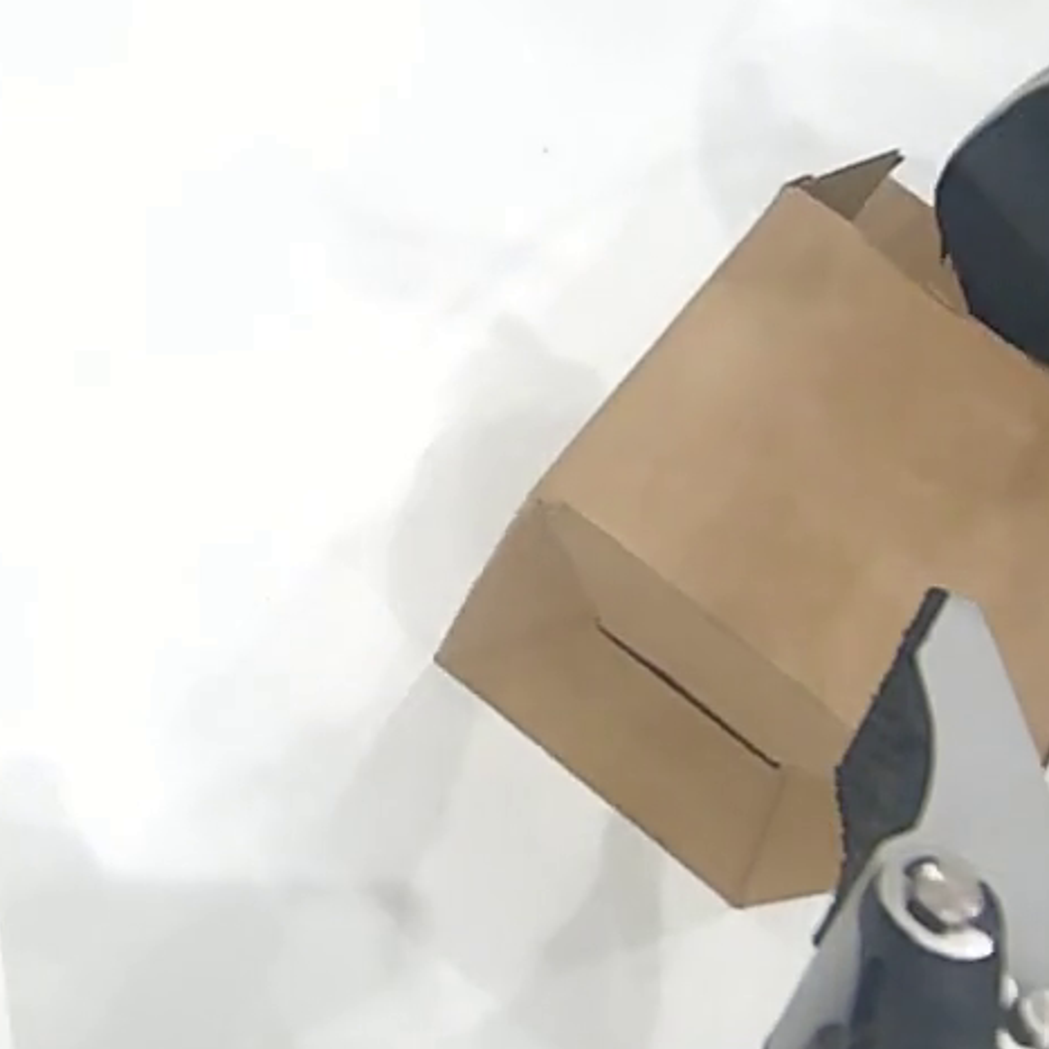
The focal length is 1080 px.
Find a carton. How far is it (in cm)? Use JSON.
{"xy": [843, 513], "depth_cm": 16.4}
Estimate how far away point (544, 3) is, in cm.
30.7
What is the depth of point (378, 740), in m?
0.215
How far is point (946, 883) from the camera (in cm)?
8.2
